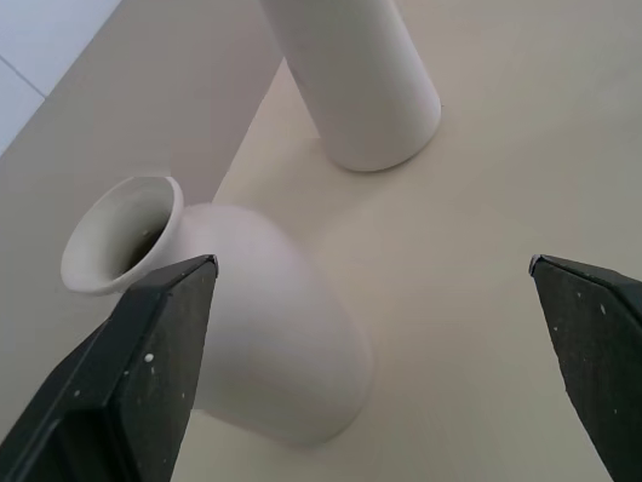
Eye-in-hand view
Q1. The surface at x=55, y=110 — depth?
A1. Close to 64.5 cm.

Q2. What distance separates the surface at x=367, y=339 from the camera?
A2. 25.5 cm from the camera.

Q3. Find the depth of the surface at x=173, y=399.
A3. It's roughly 7.8 cm from the lens.

